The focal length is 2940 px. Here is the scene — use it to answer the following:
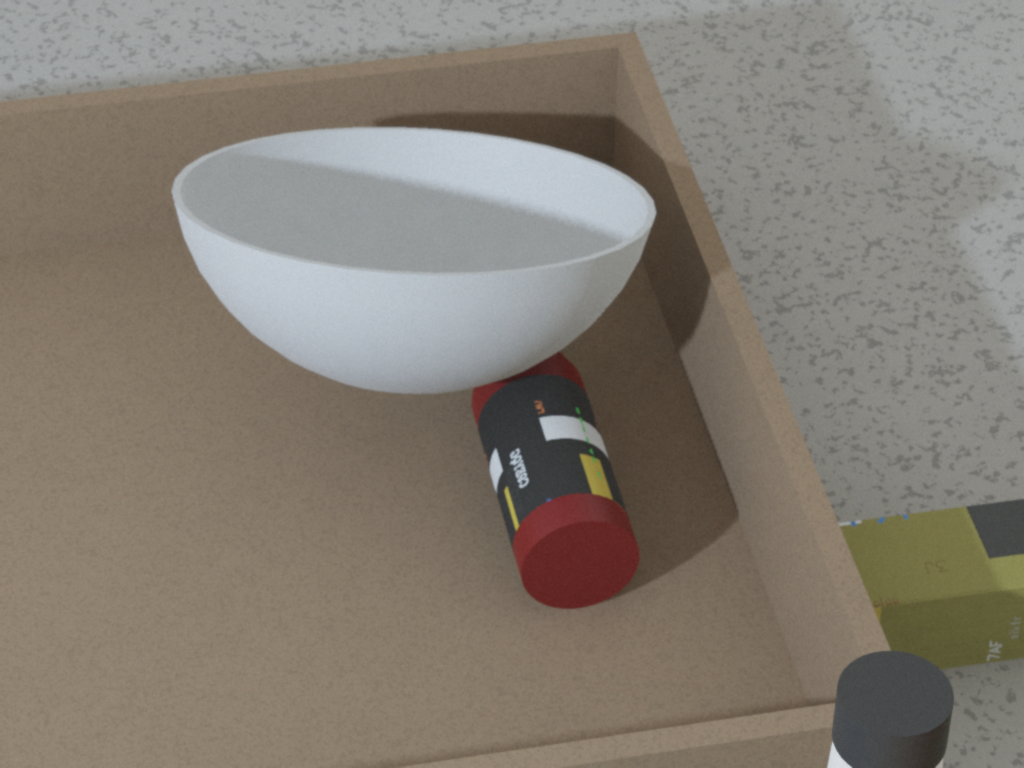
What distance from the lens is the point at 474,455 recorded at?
1159 millimetres

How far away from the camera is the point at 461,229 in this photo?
3.898ft

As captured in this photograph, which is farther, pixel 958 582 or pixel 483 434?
pixel 483 434

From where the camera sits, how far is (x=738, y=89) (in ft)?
4.438

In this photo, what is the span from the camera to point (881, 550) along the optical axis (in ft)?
3.508

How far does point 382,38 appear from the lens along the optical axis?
4.533ft

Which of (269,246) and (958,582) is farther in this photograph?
(269,246)

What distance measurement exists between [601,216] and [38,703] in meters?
0.290

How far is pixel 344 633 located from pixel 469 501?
0.277 feet

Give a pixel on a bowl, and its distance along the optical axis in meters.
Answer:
(411, 227), 1.189 meters

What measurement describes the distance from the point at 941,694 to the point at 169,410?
49.5cm

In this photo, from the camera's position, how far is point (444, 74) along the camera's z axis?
1.237 metres

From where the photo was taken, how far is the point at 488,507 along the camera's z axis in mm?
1137

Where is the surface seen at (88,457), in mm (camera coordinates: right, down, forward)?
(-167, 29, 1157)

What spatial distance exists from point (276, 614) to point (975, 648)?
10.15 inches

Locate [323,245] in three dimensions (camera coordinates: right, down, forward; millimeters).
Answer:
(-75, -55, 1177)

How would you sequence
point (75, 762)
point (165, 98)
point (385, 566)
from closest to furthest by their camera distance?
point (75, 762)
point (385, 566)
point (165, 98)

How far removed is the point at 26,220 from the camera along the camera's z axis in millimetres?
1243
